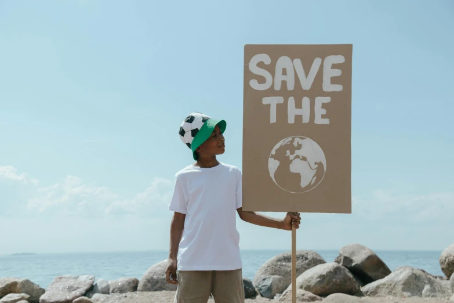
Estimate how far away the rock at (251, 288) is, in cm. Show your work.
Edges: (247, 278), (249, 298)
Actual span ≈ 29.9 cm
Apparent span = √((249 − 247)² + (298 − 278)²) = 20 px
Focal length ≈ 480 px
Depth = focal length × actual span ÷ apparent span = 480 × 29.9 ÷ 20 = 717.6 cm
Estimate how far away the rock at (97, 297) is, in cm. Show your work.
Edges: (90, 298), (106, 298)
Actual span ≈ 23.5 cm
Apparent span = 106 − 90 = 16 px
Depth = focal length × actual span ÷ apparent span = 480 × 23.5 ÷ 16 = 705.0 cm
